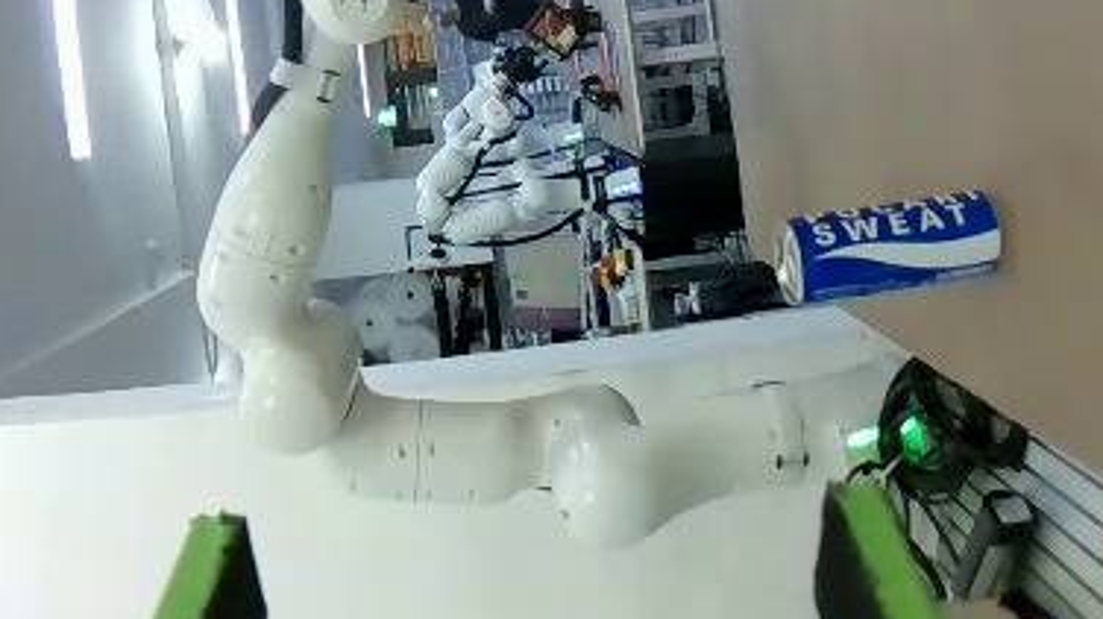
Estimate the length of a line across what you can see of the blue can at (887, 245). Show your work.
Physical span ≈ 4.6 cm
Edges: (881, 206), (894, 288)
Apparent span = √((894 - 881)² + (288 - 206)²) = 83 px
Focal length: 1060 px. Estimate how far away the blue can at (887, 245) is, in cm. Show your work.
Depth = focal length × physical span / apparent span = 1060 × 4.6 / 83 = 58.7 cm
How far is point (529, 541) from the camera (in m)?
2.179
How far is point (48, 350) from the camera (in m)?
3.117
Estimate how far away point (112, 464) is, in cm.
223.8
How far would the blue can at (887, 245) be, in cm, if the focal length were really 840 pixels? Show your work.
Depth = focal length × physical span / apparent span = 840 × 4.6 / 83 = 46.6 cm
